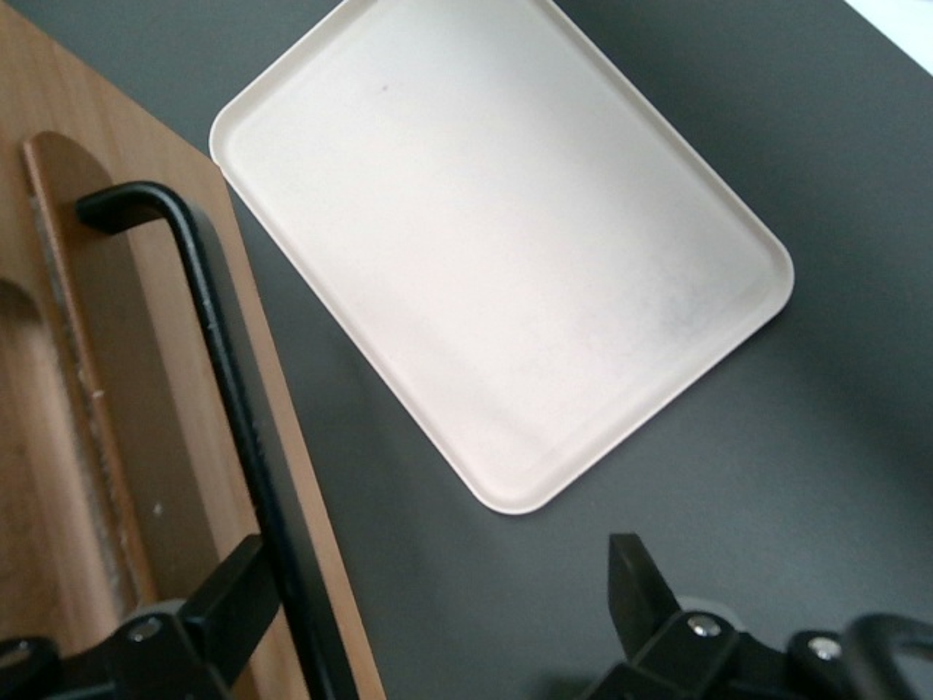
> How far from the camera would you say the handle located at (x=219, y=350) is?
From the viewpoint of this photo, the handle located at (x=219, y=350) is 14.2 centimetres away.
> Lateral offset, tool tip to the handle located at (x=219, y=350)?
The lateral move that lines the hand up with the handle located at (x=219, y=350) is 5.5 centimetres left.
